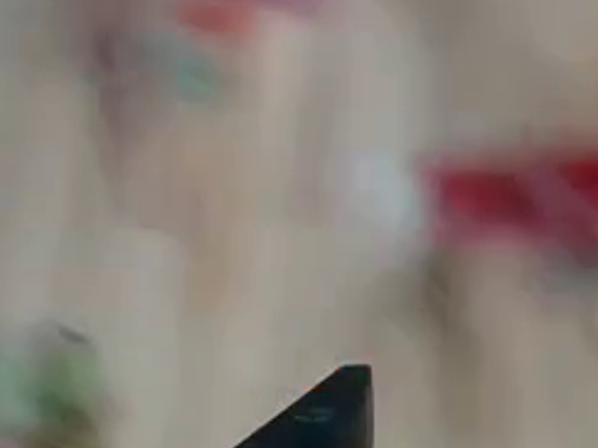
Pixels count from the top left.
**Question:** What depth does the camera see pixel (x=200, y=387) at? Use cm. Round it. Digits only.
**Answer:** 39

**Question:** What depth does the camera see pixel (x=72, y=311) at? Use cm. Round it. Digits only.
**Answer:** 44

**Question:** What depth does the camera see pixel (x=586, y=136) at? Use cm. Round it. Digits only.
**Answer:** 41

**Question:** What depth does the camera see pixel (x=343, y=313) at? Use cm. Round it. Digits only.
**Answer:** 39

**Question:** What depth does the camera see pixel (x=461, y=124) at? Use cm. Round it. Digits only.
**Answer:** 44

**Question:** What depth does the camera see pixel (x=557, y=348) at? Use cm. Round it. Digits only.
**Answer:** 35

